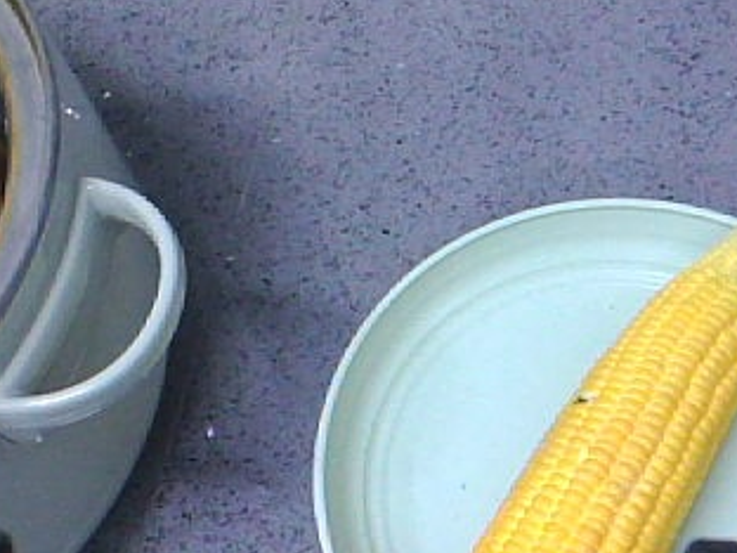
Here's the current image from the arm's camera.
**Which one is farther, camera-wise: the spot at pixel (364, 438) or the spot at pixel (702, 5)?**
spot at pixel (702, 5)

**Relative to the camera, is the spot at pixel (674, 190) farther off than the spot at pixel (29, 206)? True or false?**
True

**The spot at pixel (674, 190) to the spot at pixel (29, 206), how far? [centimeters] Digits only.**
24.4

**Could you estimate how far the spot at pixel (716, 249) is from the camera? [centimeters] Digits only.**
38.7

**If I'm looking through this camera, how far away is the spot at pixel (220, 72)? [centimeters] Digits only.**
49.9

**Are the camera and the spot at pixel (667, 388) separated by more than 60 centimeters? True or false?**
False

